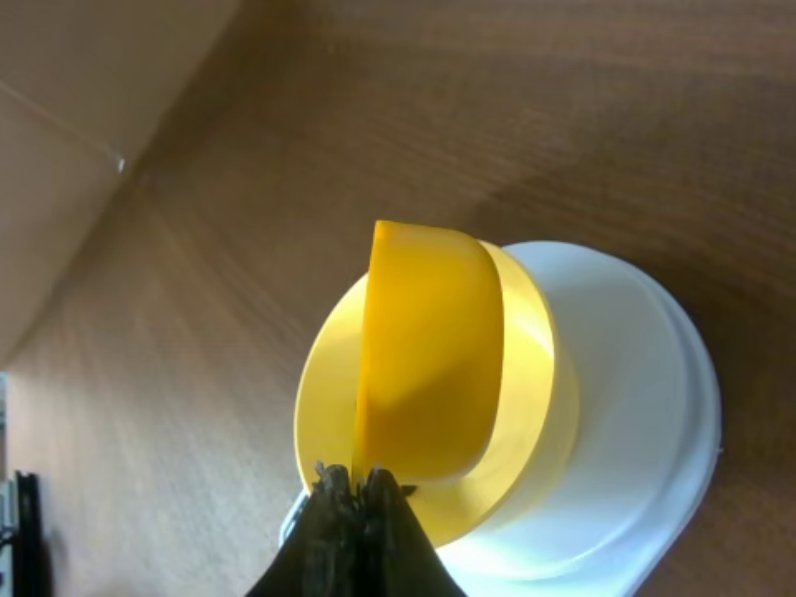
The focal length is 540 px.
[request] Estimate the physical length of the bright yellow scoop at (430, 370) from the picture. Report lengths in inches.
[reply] ~2.2 in
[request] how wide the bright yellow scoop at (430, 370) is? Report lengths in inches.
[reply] ~1.1 in
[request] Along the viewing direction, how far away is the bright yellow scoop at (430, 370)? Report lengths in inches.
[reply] ~4.2 in
